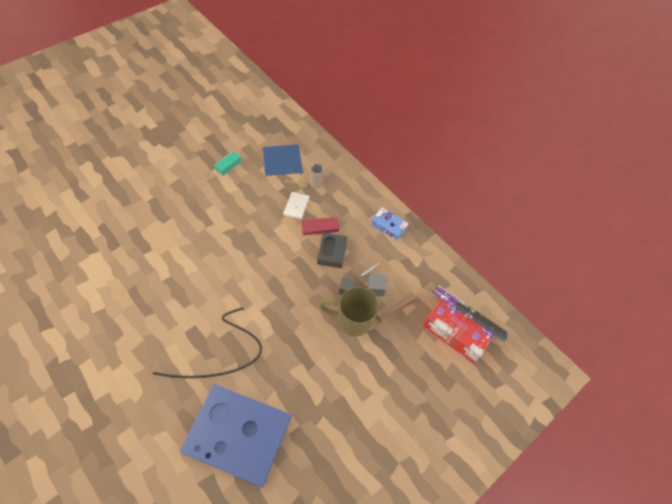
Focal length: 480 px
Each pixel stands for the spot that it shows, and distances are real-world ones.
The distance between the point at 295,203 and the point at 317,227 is 3.7 inches.
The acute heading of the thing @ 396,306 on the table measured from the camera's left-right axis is 34 degrees.
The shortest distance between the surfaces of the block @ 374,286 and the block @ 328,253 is 2.6 inches.
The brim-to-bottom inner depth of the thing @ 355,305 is 3.3 inches.
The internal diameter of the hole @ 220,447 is 0.9 inches.
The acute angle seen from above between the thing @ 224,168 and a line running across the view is 49 degrees.
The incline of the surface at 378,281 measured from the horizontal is 0 degrees.
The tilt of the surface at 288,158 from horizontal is 0 degrees.
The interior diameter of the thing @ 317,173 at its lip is 1.2 inches.
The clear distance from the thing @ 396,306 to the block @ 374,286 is 1.1 inches.
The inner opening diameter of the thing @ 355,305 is 3.1 inches.
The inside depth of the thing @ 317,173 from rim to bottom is 2.2 inches.
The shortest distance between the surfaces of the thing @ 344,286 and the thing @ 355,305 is 0.9 inches.
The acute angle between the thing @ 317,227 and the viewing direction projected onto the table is 76 degrees.
